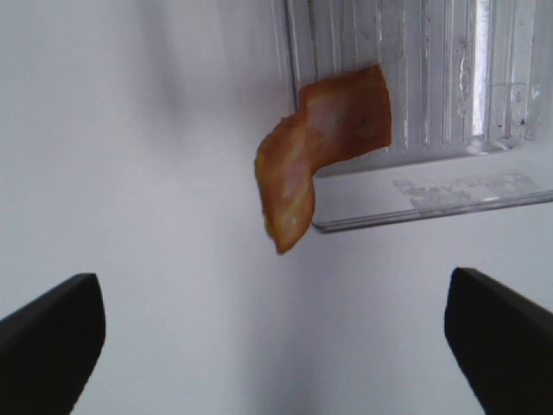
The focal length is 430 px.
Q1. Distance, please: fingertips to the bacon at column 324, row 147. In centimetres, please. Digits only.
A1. 11.7

